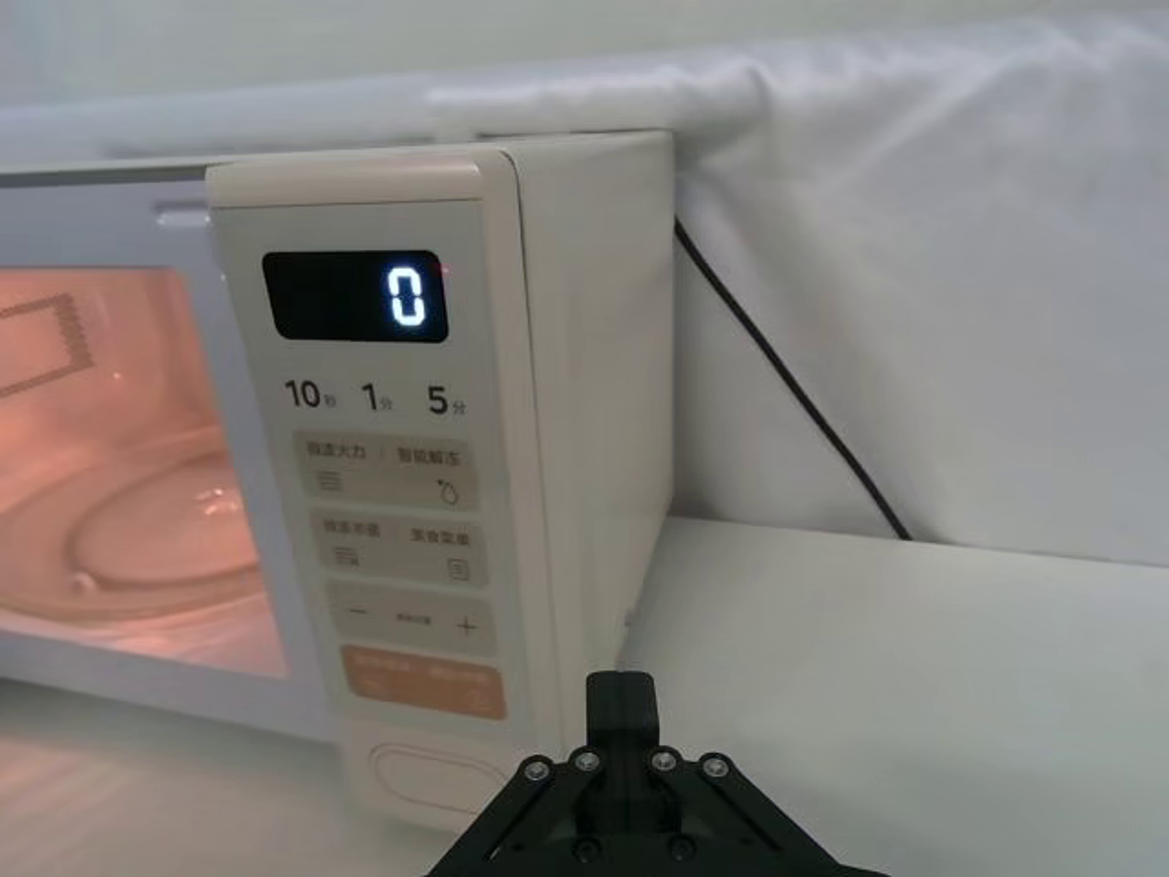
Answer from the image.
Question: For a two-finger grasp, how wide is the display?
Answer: 2.4 centimeters

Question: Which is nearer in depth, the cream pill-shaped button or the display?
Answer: the display

